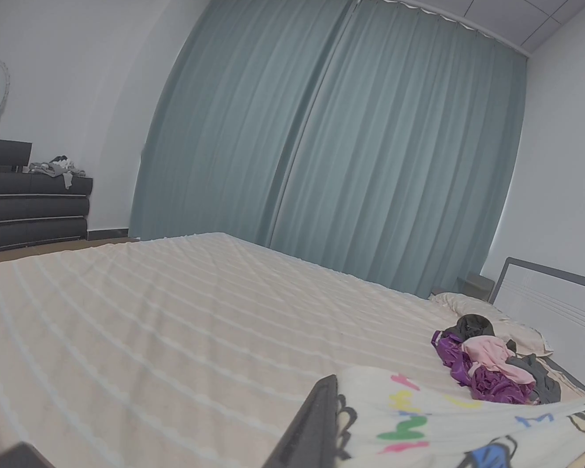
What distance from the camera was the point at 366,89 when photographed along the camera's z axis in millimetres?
1591

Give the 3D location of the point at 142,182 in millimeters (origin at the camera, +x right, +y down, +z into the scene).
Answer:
(-1483, -527, 2108)

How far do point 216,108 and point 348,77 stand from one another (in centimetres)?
112.1

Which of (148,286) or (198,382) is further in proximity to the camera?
(148,286)

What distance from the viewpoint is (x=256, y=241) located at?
72.23 inches

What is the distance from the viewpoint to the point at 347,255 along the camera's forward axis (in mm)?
1675

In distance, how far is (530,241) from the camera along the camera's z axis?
3.139ft

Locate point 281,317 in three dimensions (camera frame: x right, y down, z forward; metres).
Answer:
(-0.036, 0.233, 0.618)

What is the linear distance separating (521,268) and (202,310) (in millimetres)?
1671

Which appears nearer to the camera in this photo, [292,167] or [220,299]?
[220,299]

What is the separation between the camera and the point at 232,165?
1.864 meters

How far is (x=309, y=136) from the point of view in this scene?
1.708m

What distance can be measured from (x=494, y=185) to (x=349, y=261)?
1362 mm

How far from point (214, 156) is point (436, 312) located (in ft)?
6.502

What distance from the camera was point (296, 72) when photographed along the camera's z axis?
67.51 inches

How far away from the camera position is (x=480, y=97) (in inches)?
53.48

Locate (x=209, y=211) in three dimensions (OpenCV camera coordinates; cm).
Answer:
(-69.9, -19.9, 192.8)

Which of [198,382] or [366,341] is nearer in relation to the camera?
[198,382]

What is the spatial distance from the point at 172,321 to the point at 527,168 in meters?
2.214

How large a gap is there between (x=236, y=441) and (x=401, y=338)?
1.975 feet

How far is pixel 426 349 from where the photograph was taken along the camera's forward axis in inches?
23.05

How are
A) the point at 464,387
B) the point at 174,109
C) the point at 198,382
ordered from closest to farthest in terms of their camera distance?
the point at 198,382 < the point at 464,387 < the point at 174,109

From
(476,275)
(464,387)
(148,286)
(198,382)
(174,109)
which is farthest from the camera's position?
(174,109)
